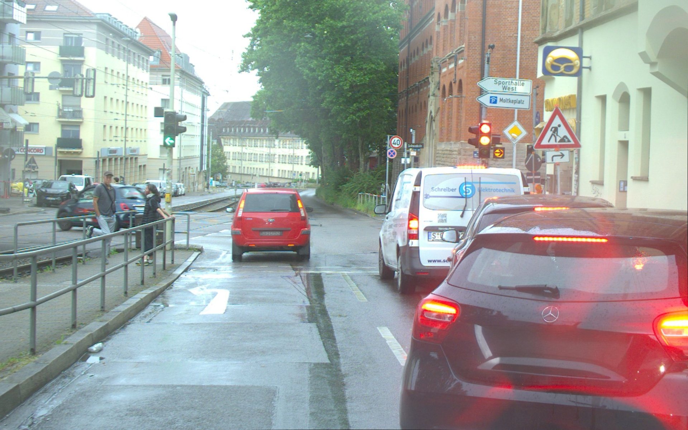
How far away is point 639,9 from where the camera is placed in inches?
971

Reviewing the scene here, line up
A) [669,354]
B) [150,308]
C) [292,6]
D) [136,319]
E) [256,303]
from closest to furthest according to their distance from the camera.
[669,354] < [136,319] < [150,308] < [256,303] < [292,6]

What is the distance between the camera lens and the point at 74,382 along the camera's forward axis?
382 inches

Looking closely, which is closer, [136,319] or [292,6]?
[136,319]

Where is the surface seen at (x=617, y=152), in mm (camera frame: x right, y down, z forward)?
(5958, -1257, 26536)

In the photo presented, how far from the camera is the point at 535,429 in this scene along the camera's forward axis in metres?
5.55

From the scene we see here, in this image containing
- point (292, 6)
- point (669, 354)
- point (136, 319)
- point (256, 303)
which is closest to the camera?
point (669, 354)

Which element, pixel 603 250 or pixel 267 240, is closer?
pixel 603 250

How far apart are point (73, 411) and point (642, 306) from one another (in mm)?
4246

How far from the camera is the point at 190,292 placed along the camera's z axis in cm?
1773

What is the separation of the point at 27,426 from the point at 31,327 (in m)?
5.12

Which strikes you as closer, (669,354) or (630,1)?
(669,354)

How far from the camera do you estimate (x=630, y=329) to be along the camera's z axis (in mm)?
5553

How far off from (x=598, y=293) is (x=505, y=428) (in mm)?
744

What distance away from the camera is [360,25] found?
77.8 m

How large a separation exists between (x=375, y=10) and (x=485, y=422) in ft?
239

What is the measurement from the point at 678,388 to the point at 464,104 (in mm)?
53755

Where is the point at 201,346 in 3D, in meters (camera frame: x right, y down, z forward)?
(-1.35, 1.30, 11.79)

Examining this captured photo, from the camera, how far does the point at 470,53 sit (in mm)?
57128

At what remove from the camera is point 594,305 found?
5.56m

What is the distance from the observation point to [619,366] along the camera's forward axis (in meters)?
5.46

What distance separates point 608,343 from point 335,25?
239 feet

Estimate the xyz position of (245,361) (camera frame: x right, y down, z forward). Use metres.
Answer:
(-0.82, 1.28, 10.48)
